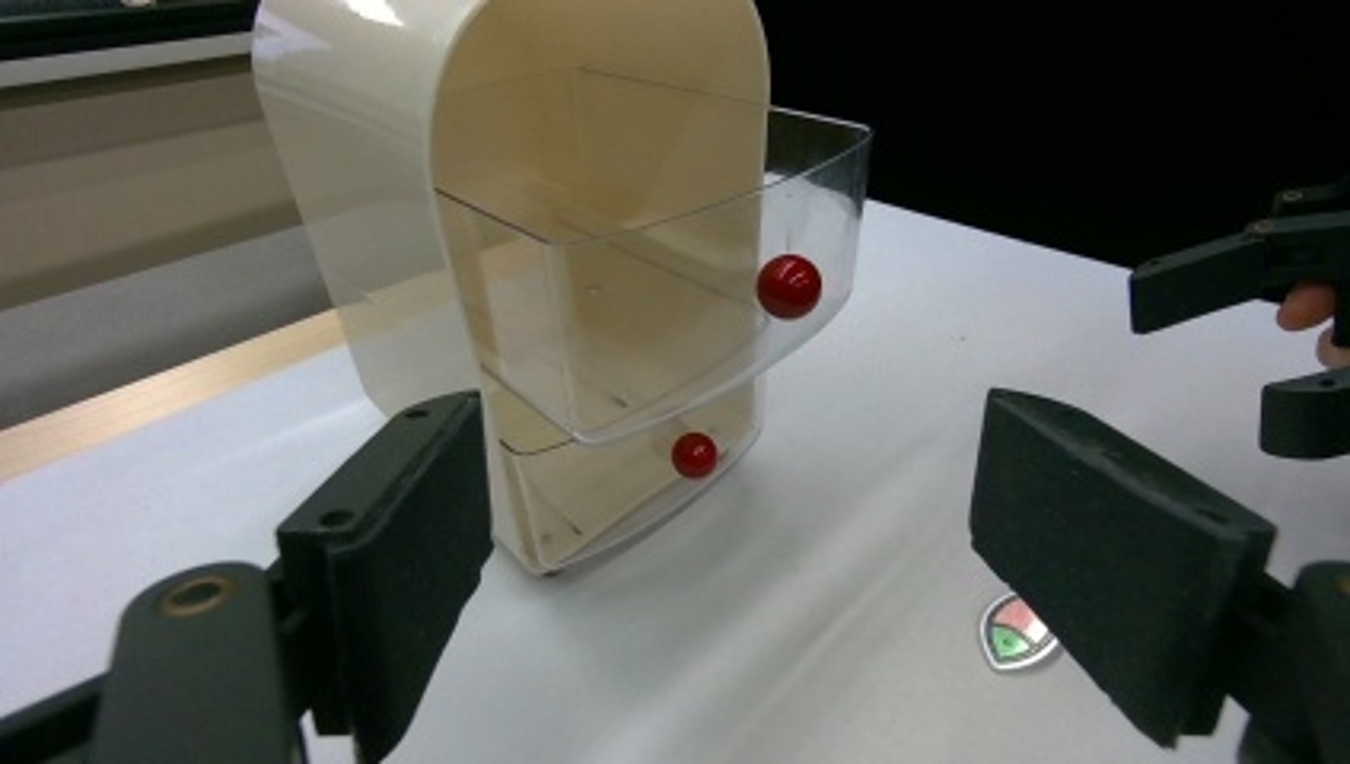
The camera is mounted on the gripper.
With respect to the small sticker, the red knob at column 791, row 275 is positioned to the left in the frame.
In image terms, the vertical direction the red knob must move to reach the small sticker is down.
